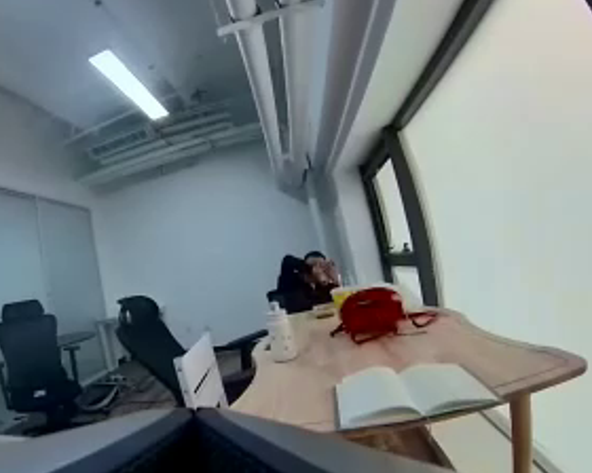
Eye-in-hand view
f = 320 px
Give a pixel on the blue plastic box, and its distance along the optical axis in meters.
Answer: I can't see the blue plastic box here.
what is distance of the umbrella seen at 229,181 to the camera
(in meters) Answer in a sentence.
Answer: I can't tell, because I don't see any umbrella.
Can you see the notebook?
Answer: yes
